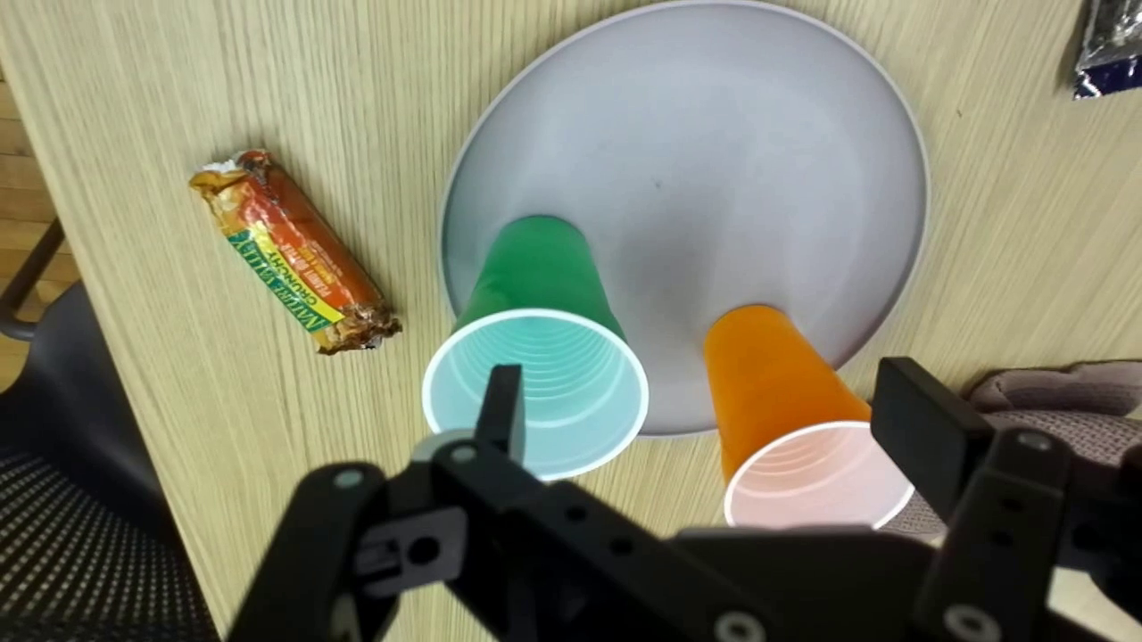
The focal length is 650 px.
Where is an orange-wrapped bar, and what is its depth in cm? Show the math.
Position in the image: (294, 259)
Edges: (223, 162), (369, 348)
Size in the image = sqrt((369 - 223)^2 + (348 - 162)^2) = 236 px
Physical size ≈ 11.7 cm
Depth = focal length * physical size / size in the image = 650 * 11.7 / 236 = 32.2 cm
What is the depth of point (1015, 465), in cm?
11.1
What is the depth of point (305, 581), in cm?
8.7
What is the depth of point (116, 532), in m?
0.755
